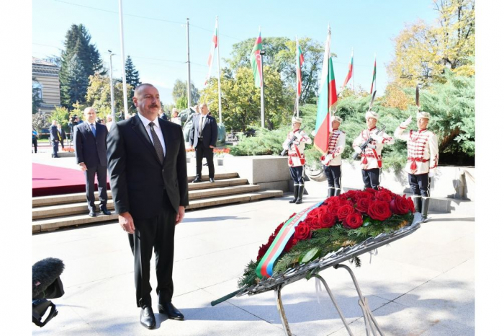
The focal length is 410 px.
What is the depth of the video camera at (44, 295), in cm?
171.0
